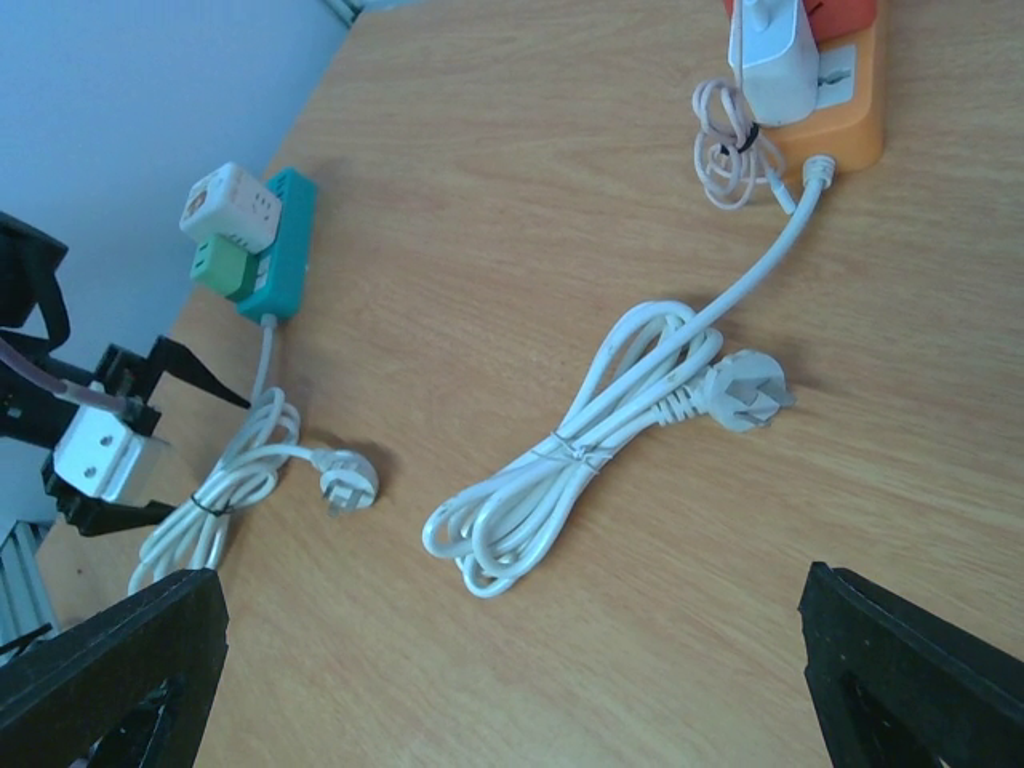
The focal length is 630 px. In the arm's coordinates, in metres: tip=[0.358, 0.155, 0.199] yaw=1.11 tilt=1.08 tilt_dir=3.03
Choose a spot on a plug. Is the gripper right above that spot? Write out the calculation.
Plug: at (744, 384)
Where the gripper would land: (787, 686)
Error right in the image ≈ 0.011 m, ignoring height (the point only appears left of the landing spot because of the viewpoint)
Error up in the image ≈ 0.113 m
Image right, in the arm's axes = (cos(yaw), sin(yaw)) = (cos(1.11), sin(1.11)) = (0.445, 0.896)
Image up, in the arm's axes = (-sin(yaw), cos(yaw)) = (-0.896, 0.445)
Move = error right × image right + error up × image up = 0.011 × (0.445, 0.896) + 0.113 × (-0.896, 0.445) = (-0.096, 0.060) m
Target = tip + move = (0.358, 0.155) + (-0.096, 0.060) = (0.262, 0.215) m
Distance to move = √((-0.096)² + 0.060²) = 0.113 m
Lined up (within 0.02 m)? 0.113 ≥ 0.02, so no
